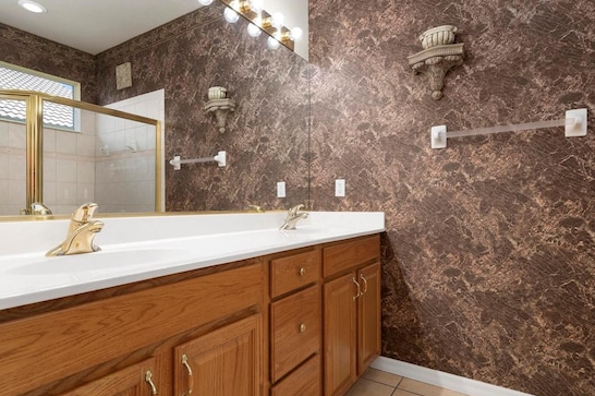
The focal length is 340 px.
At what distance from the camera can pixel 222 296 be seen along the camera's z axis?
97 centimetres

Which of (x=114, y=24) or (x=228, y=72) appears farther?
(x=228, y=72)

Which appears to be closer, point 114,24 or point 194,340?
point 194,340

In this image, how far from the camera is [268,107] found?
211cm

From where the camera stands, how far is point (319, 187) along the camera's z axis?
92.0 inches

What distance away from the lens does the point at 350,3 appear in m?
2.24

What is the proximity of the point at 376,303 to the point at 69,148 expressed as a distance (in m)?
1.70

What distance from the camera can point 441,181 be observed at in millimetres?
1908

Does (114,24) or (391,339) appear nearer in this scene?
(114,24)

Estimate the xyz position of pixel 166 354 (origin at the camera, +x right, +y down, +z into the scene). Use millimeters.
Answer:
(-320, 380, 822)

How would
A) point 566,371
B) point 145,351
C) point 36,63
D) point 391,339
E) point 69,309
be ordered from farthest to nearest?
point 391,339
point 566,371
point 36,63
point 145,351
point 69,309

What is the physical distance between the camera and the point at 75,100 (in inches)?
46.9

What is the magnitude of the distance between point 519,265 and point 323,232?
1015 millimetres

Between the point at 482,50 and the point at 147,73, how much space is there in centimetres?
166

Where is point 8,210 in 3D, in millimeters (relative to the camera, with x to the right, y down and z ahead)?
(-870, 37, 1025)

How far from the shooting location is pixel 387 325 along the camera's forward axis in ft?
6.88

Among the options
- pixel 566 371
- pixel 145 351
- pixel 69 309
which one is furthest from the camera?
pixel 566 371

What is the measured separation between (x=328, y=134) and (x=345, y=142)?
0.48ft

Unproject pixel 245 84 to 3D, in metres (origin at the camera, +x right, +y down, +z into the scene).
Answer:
(-0.29, -0.64, 1.94)

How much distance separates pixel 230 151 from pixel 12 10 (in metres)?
0.99

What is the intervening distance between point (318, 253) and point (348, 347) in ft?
1.83

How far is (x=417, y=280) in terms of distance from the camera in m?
1.99

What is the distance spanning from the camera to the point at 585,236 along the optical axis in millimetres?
1564
